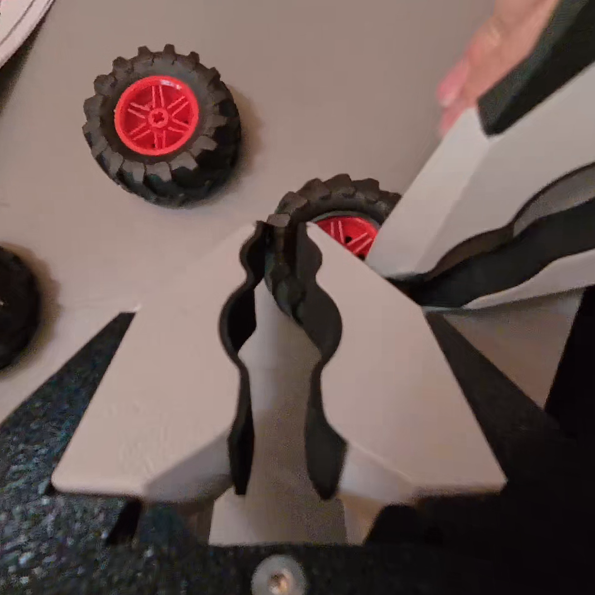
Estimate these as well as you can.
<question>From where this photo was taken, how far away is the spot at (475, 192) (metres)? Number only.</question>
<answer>0.106</answer>
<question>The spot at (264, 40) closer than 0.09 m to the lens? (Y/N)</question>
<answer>N</answer>
